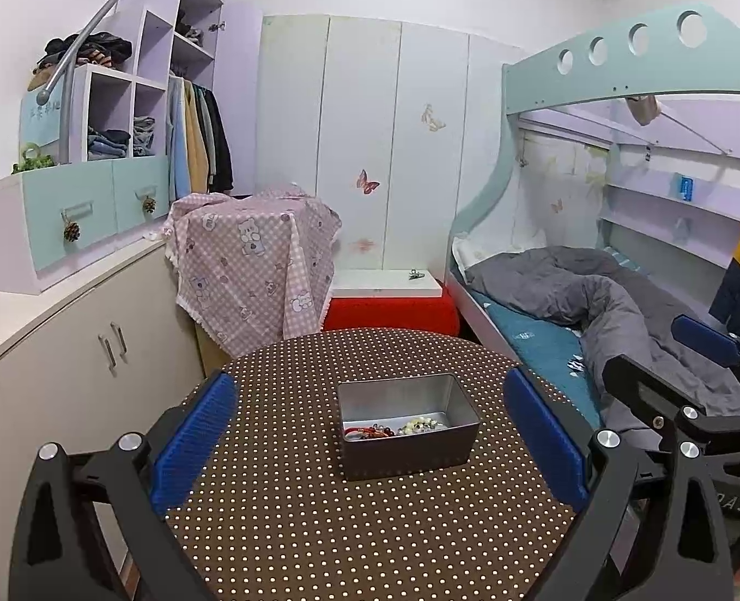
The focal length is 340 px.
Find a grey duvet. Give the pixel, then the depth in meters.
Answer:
[612, 311], 0.911 meters

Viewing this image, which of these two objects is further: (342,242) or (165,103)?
(342,242)

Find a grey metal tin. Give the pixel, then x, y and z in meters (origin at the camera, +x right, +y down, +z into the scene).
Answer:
[406, 448], at (0.037, 0.149, 0.313)

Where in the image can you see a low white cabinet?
(66, 363)

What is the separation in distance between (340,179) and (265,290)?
0.866m

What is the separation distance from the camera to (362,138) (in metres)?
1.635

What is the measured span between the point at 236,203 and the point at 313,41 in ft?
3.326

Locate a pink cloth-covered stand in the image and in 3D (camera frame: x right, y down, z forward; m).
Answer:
[253, 267], at (-0.404, -0.112, 1.118)

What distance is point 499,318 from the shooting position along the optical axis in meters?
1.323

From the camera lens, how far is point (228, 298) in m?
1.153

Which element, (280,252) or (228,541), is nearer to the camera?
(228,541)

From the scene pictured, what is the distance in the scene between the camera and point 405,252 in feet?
6.267

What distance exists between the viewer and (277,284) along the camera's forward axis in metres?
1.136

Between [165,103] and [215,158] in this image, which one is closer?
[165,103]

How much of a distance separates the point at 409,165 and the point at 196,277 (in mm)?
1225

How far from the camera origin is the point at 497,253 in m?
1.822

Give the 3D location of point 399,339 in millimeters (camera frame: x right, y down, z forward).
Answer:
(53, 70, 603)

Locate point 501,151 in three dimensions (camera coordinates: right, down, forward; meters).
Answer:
(0.756, -0.838, 1.685)

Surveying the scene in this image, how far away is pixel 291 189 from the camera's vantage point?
161.3cm

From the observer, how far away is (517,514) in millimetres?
273

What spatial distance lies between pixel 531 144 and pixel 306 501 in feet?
6.732

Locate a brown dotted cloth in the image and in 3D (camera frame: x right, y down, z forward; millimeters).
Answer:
(368,550), at (-1, 230, 246)

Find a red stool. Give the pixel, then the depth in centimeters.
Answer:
[395, 314], 166.5 centimeters
